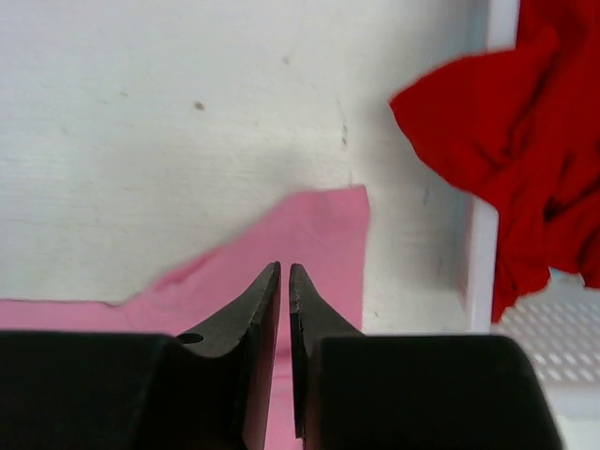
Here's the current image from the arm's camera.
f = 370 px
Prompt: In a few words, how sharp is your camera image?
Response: Soft and somewhat blurry

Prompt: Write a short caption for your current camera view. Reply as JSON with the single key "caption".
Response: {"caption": "A black gripper over fabric on a white surface, beside a white bin"}

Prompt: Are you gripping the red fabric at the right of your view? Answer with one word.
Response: No

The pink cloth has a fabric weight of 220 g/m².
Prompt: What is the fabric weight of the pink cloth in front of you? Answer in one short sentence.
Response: The pink cloth has a fabric weight of 220 g/m².

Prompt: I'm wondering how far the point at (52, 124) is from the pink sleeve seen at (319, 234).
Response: 8.6 inches

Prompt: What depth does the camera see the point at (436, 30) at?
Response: 10.7 inches

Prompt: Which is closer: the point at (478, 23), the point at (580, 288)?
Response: the point at (478, 23)

